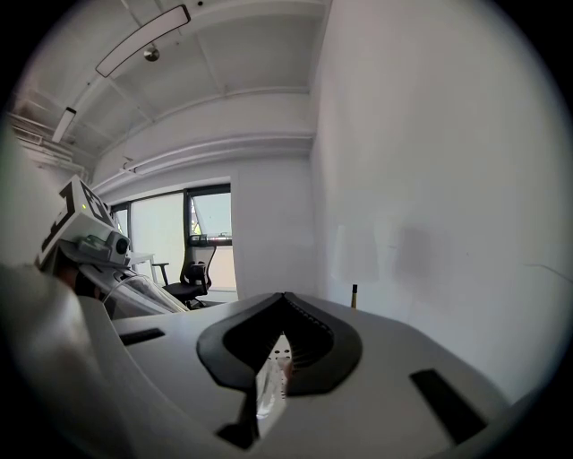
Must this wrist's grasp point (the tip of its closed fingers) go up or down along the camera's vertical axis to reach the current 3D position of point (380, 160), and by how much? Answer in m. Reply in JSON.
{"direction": "up", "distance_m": 0.306}

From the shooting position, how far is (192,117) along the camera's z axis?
4.815ft

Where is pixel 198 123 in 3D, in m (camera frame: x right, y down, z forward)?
(-1.295, -1.531, 1.472)

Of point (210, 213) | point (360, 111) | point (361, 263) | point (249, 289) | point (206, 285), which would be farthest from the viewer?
point (210, 213)

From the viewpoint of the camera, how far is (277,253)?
5.476 feet

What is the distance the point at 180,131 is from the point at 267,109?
1.352 m

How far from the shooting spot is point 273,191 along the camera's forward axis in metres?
1.638

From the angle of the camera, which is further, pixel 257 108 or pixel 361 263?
pixel 257 108

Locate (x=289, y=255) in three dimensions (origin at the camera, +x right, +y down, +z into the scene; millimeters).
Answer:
(34, 350, 1670)

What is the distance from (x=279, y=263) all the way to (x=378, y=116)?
1630mm

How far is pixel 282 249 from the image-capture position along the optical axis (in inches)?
65.62

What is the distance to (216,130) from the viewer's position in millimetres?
1481

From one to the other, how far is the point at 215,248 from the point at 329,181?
1.680 m

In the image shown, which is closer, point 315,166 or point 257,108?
point 315,166

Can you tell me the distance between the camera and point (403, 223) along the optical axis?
34.7 cm

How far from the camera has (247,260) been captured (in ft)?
5.498

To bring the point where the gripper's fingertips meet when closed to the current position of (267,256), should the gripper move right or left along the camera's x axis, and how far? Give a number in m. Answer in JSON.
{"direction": "left", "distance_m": 0.241}

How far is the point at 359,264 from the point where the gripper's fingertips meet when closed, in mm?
342

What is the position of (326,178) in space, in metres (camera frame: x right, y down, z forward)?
(0.323, -0.403, 1.050)

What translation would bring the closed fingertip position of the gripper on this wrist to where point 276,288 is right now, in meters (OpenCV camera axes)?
(-0.135, 0.741, 1.588)

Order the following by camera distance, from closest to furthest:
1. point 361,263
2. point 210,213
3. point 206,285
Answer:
point 361,263 → point 206,285 → point 210,213

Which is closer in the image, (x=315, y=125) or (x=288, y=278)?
(x=315, y=125)

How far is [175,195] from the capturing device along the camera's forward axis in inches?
74.38

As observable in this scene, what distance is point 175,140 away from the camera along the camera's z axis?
1469 millimetres

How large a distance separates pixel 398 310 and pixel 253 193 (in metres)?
1.682

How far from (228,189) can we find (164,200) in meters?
1.327

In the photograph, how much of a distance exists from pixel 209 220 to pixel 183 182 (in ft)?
2.274
